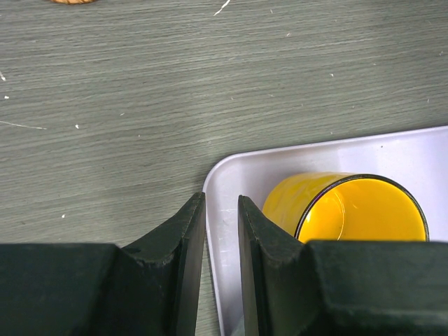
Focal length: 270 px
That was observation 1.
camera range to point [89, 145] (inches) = 8.6
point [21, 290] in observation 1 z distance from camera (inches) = 1.2
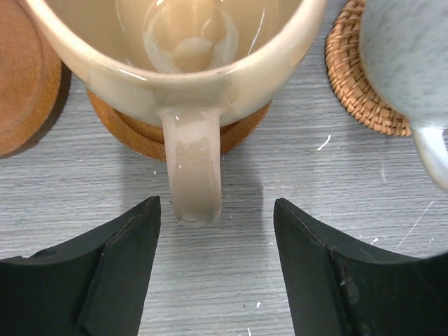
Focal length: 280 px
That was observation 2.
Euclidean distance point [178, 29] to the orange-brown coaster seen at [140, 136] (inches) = 2.6
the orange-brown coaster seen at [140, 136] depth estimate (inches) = 6.1
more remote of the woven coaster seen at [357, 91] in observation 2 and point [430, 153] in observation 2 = woven coaster seen at [357, 91] in observation 2
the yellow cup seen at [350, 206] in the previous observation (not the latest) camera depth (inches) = 9.0
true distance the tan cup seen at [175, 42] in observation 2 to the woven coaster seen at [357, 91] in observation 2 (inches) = 4.4
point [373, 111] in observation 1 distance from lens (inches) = 10.1
